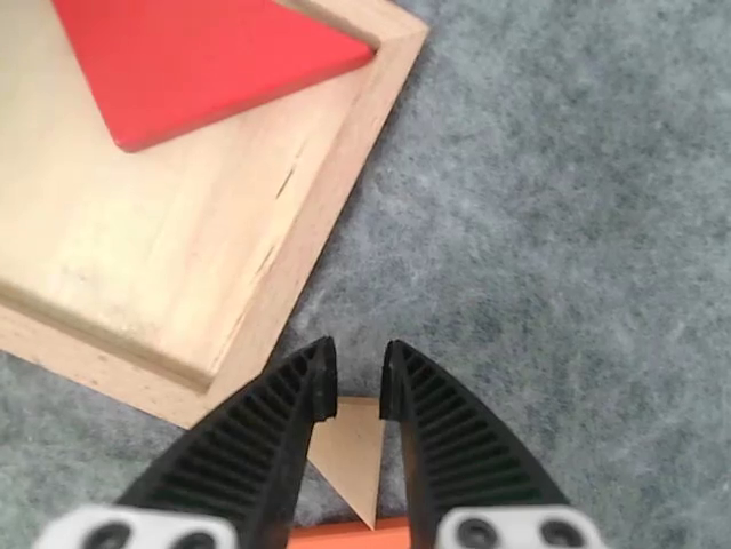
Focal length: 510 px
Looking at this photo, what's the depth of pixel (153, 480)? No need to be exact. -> 0.08 m
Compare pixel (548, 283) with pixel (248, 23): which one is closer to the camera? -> Pixel (248, 23)
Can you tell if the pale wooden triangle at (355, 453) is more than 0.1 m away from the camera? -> Yes
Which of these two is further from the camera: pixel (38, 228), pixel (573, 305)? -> Pixel (573, 305)
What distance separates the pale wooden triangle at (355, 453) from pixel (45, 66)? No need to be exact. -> 0.13 m
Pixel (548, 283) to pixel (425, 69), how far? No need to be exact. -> 0.07 m
